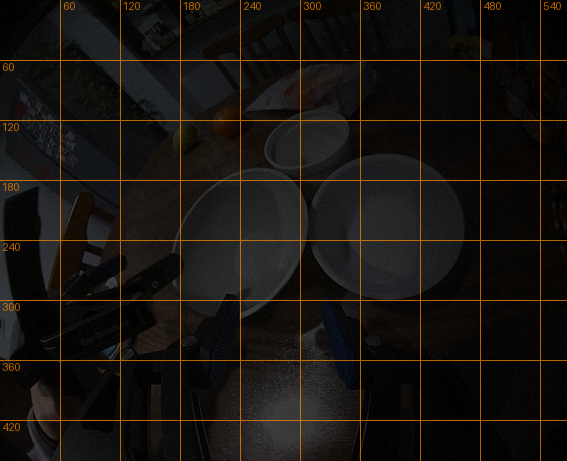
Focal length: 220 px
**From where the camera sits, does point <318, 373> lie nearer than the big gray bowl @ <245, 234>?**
yes

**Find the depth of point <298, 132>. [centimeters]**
21.0 centimetres

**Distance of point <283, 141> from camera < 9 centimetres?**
no

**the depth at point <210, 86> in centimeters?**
108.9 centimetres

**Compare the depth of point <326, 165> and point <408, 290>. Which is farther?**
point <326, 165>

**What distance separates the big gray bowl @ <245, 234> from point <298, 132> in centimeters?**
12.4 centimetres

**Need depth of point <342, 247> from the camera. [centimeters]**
17.9 centimetres

